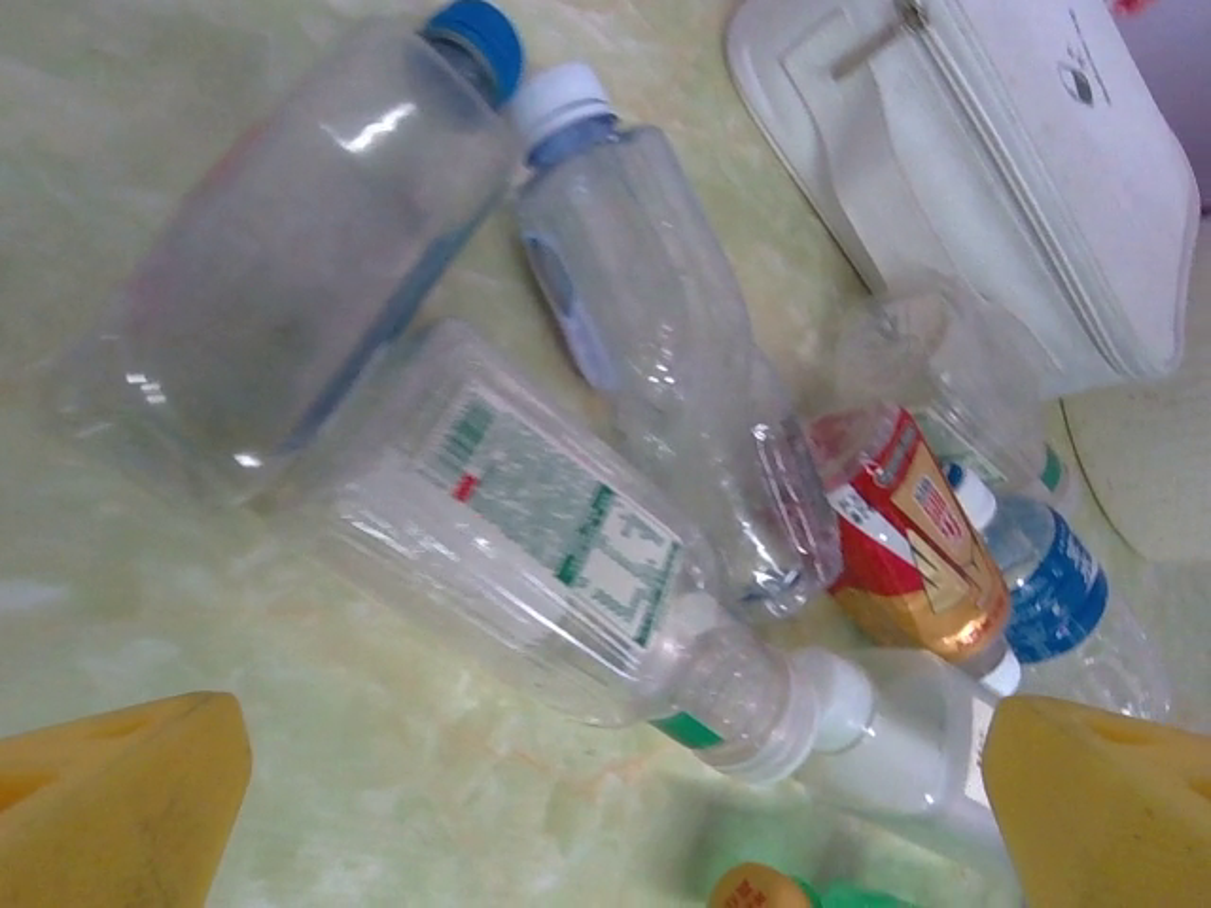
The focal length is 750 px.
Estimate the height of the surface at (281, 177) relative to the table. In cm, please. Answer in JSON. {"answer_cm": 5.4}
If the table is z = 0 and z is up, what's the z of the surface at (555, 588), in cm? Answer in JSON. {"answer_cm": 6.0}
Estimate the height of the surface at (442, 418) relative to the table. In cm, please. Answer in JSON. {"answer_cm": 6.1}
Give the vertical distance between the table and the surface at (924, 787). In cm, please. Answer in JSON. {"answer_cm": 5.1}
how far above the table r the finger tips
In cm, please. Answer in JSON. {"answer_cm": 12.0}
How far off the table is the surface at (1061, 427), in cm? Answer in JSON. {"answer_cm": 0.0}
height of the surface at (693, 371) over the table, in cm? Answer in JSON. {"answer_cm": 4.7}
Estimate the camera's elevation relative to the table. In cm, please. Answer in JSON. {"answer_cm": 20.0}
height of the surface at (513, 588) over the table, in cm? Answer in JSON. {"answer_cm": 5.8}
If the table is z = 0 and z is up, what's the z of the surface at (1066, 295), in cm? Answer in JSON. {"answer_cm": 8.0}
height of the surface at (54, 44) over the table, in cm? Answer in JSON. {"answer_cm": 0.0}
